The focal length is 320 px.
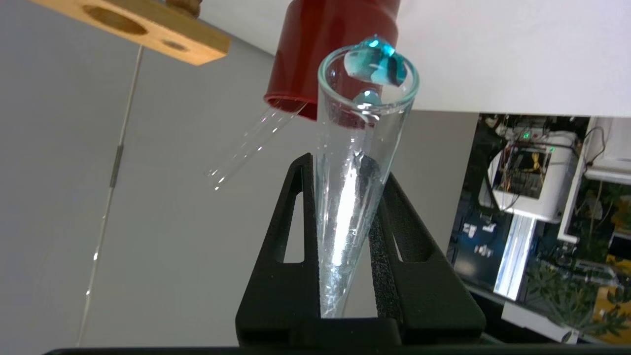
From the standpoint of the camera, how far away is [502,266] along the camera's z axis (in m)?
2.238

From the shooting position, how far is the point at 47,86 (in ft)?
0.907

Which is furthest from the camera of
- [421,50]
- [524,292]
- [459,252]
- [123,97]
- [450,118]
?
[459,252]

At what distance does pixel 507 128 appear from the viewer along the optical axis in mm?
2199

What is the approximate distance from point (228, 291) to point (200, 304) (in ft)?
0.133

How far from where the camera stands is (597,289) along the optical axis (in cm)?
188.4

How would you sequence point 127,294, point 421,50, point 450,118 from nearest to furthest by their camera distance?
point 421,50 < point 127,294 < point 450,118

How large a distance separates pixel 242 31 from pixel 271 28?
0.048 m

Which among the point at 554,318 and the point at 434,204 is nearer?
the point at 434,204

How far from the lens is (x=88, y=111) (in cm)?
30.0

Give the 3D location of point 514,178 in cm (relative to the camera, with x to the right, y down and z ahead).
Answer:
(138.8, 2.5, 216.9)

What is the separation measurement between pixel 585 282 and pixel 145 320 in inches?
97.52

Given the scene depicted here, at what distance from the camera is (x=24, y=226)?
0.282 metres

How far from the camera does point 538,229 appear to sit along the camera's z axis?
2.090m

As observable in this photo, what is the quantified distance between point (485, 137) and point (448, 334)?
8.478 ft

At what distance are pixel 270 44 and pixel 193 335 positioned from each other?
1.263 feet

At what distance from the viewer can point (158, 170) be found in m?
0.353

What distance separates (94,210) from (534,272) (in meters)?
2.544

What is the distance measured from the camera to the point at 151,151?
34.4 centimetres

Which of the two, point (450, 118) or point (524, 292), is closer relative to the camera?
point (450, 118)

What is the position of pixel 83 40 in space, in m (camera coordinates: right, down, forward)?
(-0.208, -0.123, 0.286)

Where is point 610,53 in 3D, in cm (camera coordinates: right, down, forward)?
(21.2, -8.6, 22.5)
